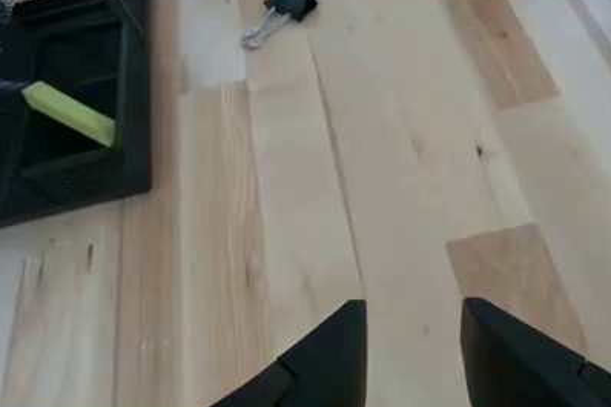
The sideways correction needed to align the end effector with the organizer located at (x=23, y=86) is 20.1 cm to the left.
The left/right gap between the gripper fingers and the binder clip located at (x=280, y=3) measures 7.4 cm to the left.
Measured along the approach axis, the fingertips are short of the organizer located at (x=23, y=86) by 18.3 cm.
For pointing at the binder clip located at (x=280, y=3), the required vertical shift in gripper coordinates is up.
